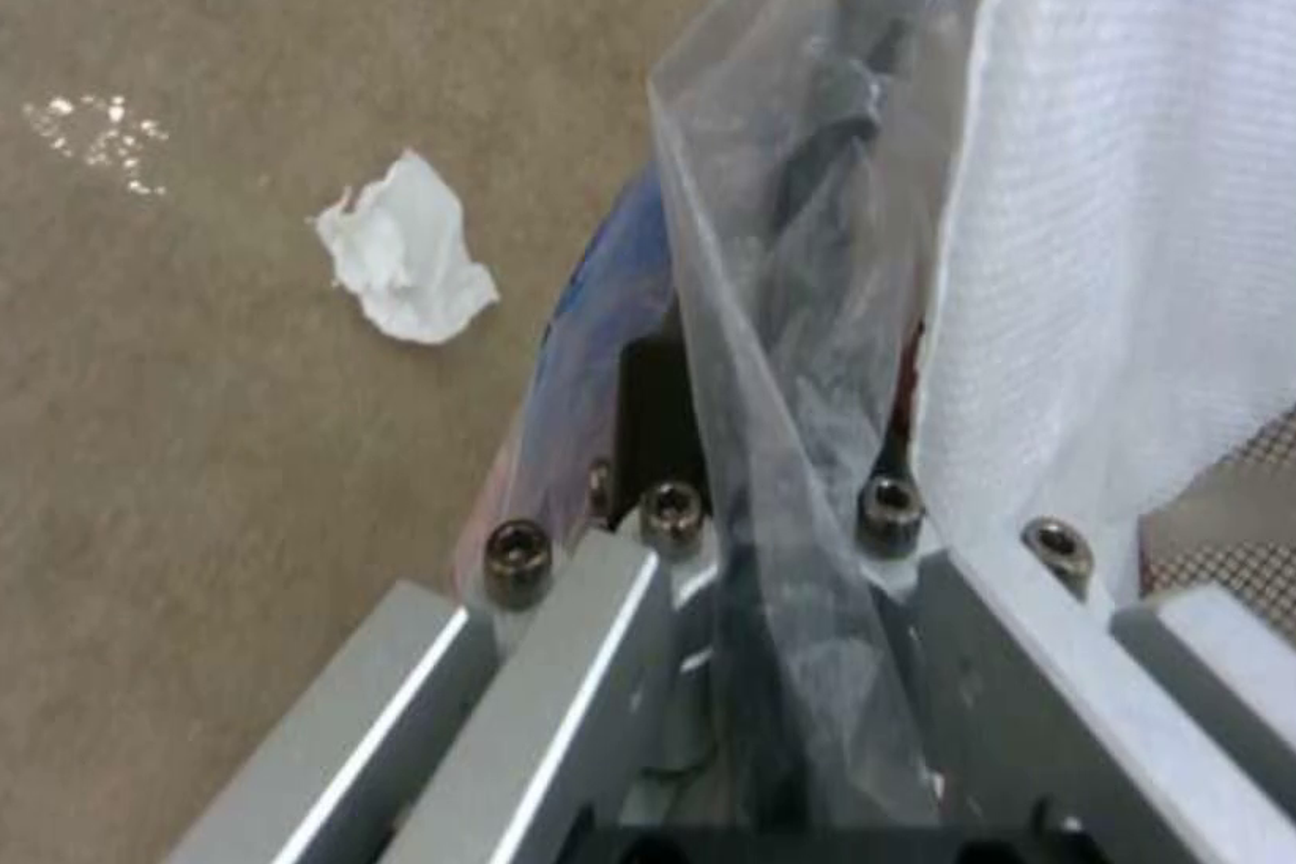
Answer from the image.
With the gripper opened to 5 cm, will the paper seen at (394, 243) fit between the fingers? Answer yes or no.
no
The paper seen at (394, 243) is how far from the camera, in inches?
19.0
